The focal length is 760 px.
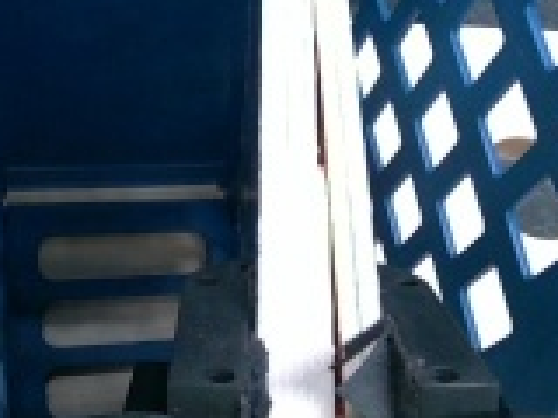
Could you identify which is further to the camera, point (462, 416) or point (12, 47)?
point (12, 47)

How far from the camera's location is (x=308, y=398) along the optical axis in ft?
0.285

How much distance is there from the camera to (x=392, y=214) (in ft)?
0.535

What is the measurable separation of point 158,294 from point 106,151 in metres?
0.053

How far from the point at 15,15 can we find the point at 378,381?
15.4 cm

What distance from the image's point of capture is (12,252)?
0.827 feet

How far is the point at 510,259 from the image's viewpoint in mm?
122

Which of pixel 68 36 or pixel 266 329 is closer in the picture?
pixel 266 329

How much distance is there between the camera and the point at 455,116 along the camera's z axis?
138 millimetres

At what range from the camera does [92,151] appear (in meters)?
0.262

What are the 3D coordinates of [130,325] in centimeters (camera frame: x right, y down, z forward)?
(-5.0, 4.0, 25.2)

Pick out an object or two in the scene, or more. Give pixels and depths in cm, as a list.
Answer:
- thin white book [301, 217]: 10.4 cm

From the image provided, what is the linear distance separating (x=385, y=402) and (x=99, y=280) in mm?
186

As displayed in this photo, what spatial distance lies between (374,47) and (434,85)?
0.097 ft

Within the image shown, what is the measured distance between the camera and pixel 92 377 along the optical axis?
240mm

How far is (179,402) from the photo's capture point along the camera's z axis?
0.077m

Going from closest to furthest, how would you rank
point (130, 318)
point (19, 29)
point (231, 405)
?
point (231, 405) < point (19, 29) < point (130, 318)

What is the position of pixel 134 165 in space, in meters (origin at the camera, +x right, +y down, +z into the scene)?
(-0.052, -0.015, 0.273)
